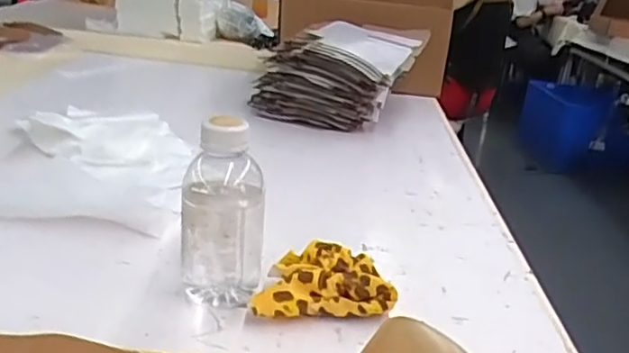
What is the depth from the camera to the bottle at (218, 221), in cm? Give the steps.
Opposite edges: (223, 114), (223, 306)
True size parallel to the image plane ≈ 16.2 cm
Size in pixels = 306 - 114 = 192 px
Focal length ≈ 630 px
Depth = focal length × true size / size in pixels = 630 × 16.2 / 192 = 53.2 cm
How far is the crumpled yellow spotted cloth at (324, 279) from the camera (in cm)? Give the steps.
Opposite edges: (251, 297), (398, 295)
True size parallel to the image plane ≈ 12.8 cm
Size in pixels = √((398 - 251)² + (297 - 295)²) = 147 px
Depth = focal length × true size / size in pixels = 630 × 12.8 / 147 = 54.9 cm
